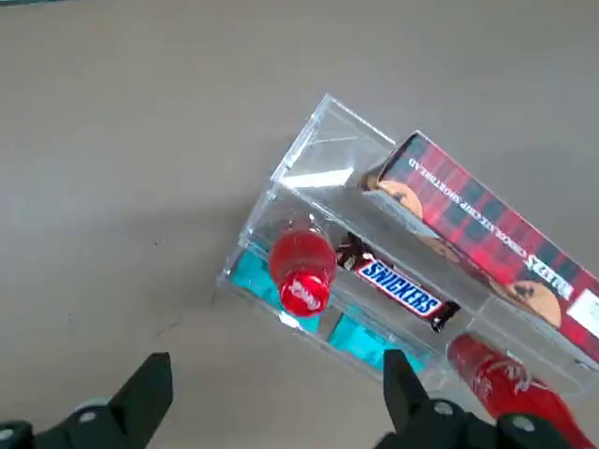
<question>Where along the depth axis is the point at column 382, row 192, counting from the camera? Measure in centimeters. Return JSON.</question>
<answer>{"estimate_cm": 22.5}</answer>
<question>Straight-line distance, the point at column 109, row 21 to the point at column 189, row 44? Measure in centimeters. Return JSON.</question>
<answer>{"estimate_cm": 9.7}</answer>
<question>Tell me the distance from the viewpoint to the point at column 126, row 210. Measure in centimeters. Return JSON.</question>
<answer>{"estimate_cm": 44.9}</answer>
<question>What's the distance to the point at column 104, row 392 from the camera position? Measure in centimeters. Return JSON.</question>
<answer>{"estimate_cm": 47.6}</answer>
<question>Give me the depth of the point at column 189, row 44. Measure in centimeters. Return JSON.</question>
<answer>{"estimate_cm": 42.7}</answer>
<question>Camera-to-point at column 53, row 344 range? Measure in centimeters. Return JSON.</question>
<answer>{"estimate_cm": 46.8}</answer>
